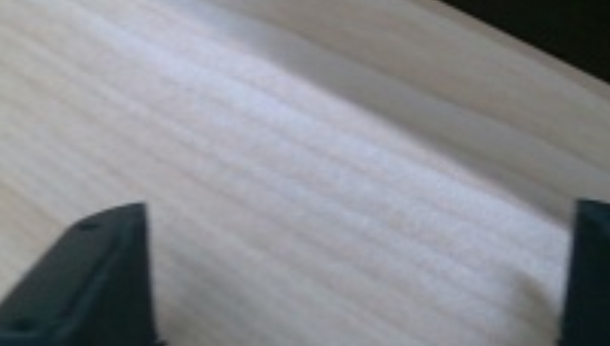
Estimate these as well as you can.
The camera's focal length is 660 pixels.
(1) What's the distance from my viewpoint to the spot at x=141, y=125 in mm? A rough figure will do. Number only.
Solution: 123
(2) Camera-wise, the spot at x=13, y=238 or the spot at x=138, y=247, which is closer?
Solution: spot at x=138, y=247
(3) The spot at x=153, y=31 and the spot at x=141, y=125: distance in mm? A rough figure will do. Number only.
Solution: 22
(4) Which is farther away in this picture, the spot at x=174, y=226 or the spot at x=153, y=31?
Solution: spot at x=153, y=31
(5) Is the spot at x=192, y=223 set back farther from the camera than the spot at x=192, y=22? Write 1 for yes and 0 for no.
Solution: 0
